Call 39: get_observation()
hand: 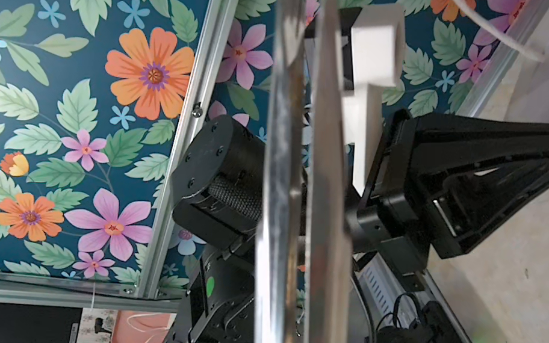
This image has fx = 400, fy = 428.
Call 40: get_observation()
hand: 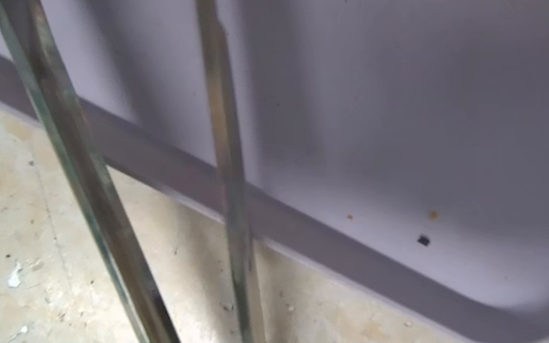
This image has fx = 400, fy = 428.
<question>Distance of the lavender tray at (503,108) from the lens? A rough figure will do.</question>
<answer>~13 cm</answer>
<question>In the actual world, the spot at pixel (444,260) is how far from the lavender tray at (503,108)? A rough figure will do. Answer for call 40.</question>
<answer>~5 cm</answer>
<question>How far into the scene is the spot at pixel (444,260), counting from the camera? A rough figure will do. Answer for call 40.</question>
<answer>~14 cm</answer>
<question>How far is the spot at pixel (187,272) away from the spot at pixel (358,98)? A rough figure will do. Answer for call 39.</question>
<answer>~63 cm</answer>
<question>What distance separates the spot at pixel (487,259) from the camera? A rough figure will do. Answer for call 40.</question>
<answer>~14 cm</answer>
